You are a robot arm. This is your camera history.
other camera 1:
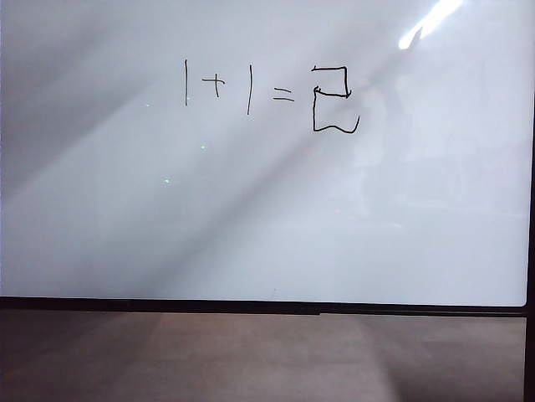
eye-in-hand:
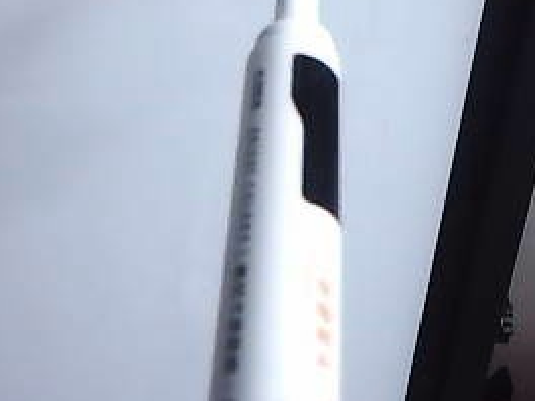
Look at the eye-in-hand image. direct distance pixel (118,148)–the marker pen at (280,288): 33.7cm.
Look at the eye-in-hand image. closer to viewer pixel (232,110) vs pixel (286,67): Pixel (286,67).
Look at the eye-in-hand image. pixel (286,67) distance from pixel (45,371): 41.7cm.
